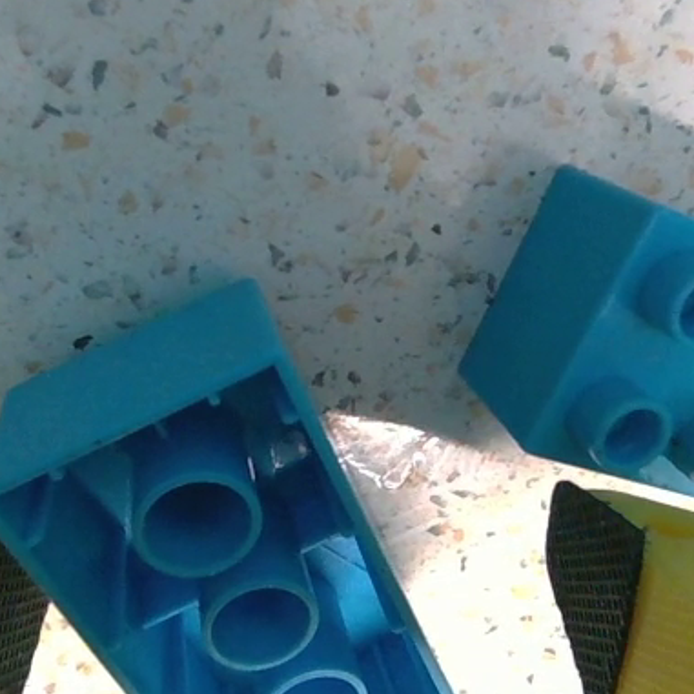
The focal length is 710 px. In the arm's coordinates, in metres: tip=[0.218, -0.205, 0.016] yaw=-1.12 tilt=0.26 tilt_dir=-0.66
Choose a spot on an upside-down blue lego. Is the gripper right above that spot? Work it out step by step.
Upside-down blue lego: at (212, 538)
Where the gripper would land: (302, 523)
Error right in the image ~ -0.014 m
Error up in the image ~ 0.011 m, ignoring height (the point only appears below the landing spot because of the viewpoint)
Image right, in the arm's axes = (cos(yaw), sin(yaw)) = (cos(-1.12), sin(-1.12)) = (0.436, -0.900)
Image up, in the arm's axes = (-sin(yaw), cos(yaw)) = (0.900, 0.436)
Move = error right * image right + error up * image up = -0.014 * (0.436, -0.900) + 0.011 * (0.900, 0.436) = (0.004, 0.017) m
New position = tip + move = (0.218, -0.205) + (0.004, 0.017) = (0.222, -0.188) m
Distance to move = sqrt(0.004**2 + 0.017**2) = 0.017 m
Lined up (within 0.02 m)? 0.017 < 0.02, so yes
